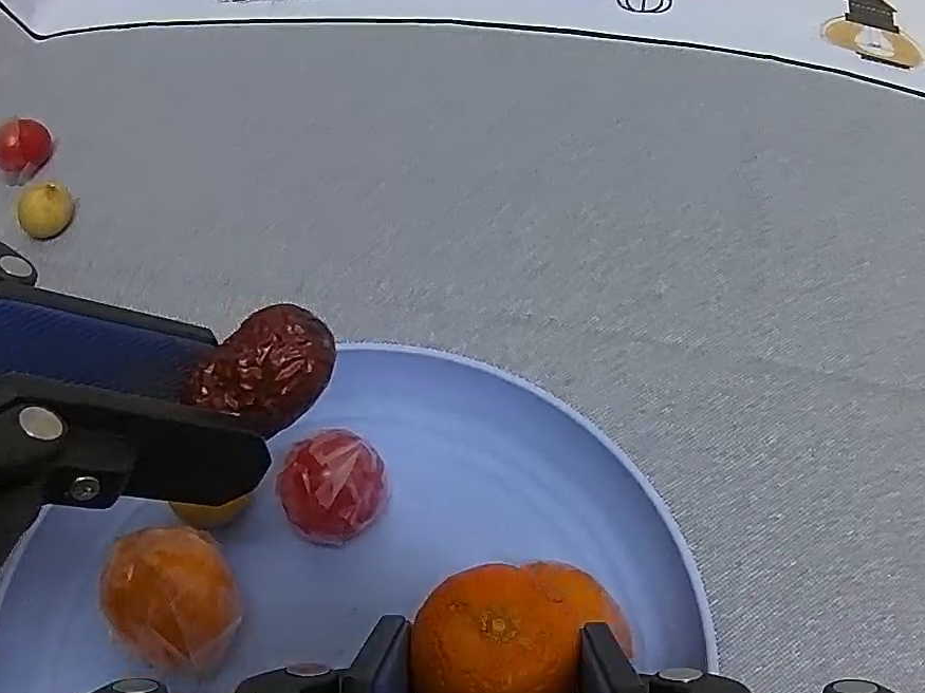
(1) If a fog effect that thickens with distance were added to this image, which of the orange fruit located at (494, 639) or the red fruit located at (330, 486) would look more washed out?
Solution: the red fruit
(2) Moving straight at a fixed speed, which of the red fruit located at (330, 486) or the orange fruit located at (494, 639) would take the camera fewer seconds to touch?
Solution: the orange fruit
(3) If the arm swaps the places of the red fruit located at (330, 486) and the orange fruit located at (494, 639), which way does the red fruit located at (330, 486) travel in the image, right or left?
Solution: right
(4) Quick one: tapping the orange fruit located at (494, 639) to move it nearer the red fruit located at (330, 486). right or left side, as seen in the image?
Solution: right
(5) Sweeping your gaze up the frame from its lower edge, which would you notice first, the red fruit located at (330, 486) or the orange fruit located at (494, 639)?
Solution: the orange fruit
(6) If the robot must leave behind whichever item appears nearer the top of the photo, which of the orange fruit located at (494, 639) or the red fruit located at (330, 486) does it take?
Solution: the orange fruit
